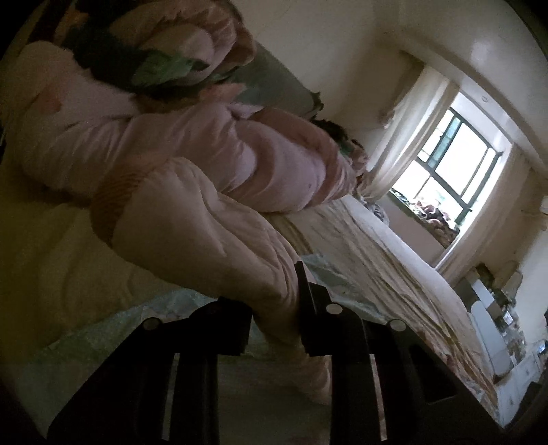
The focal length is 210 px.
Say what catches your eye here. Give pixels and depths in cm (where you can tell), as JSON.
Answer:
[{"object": "window", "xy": [459, 161]}, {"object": "bed", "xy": [394, 274], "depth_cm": 77.4}]

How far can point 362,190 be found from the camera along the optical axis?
2.324 metres

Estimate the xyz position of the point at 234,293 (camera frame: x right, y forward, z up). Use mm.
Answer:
(-14, 73, -28)

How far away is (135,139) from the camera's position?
11.08 inches

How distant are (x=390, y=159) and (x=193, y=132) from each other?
250.1 centimetres

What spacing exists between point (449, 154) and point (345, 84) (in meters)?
2.050

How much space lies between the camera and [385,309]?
51.3 cm

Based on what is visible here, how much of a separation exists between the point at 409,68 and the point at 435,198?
2039 mm

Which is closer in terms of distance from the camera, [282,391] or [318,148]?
[282,391]

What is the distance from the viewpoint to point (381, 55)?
2052 millimetres

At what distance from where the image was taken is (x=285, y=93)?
134.2 centimetres

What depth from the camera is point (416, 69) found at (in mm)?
1881

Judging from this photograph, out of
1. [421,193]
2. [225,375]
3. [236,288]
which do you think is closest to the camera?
[236,288]

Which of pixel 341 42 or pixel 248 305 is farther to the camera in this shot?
pixel 341 42

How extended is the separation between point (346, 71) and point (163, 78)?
251.7 cm

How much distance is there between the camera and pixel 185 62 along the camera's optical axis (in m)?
0.282

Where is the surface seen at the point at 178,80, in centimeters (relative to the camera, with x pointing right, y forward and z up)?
(-18.7, 32.1, 27.4)

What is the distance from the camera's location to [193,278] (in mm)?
67
